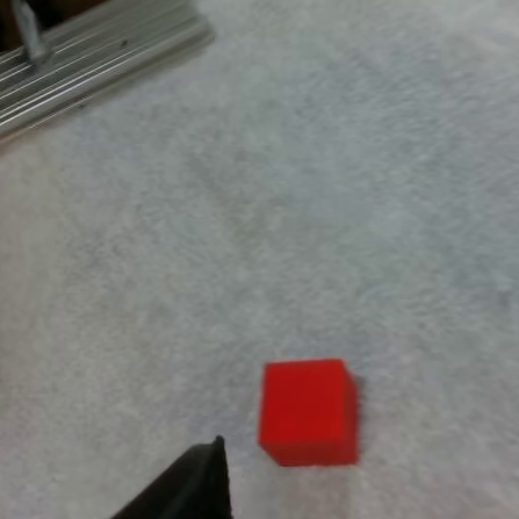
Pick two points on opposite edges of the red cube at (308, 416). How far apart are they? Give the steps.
Actual span: about 5.1 cm
Edges: (308, 360), (308, 465)
Span in pixels = 465 - 360 = 105 px
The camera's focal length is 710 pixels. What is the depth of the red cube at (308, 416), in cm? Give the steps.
Distance = focal length * actual span / span in pixels = 710 * 5.1 / 105 = 34.5 cm
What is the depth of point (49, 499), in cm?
36.2
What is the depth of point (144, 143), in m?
0.484
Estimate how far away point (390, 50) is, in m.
0.493
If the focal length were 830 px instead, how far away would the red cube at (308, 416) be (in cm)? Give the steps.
Distance = focal length * actual span / span in pixels = 830 * 5.1 / 105 = 40.3 cm
